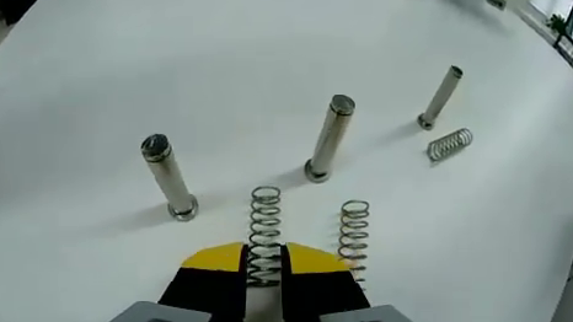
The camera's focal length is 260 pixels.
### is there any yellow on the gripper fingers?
Yes, on both fingers.

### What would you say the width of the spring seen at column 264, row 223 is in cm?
1.6

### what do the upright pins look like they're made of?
They look like shiny silvery metal.

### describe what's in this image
A gripper with yellow and black fingertips is at a coil spring on a white surface, with two more springs and three upright metal pins nearby.

